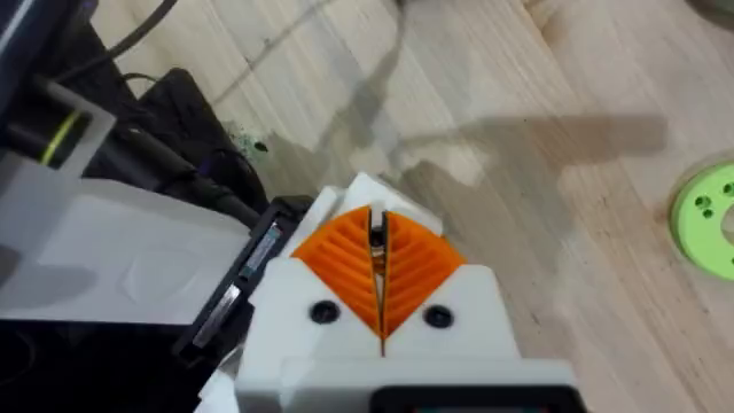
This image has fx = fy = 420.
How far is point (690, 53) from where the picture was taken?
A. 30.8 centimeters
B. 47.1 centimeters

A

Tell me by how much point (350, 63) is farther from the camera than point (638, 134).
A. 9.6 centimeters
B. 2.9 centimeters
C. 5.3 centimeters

C

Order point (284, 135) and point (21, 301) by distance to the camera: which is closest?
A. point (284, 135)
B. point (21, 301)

B

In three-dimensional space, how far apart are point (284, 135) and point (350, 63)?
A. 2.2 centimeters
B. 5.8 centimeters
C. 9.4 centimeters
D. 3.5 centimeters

C

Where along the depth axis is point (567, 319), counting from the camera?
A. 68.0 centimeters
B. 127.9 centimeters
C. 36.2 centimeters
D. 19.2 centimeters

C

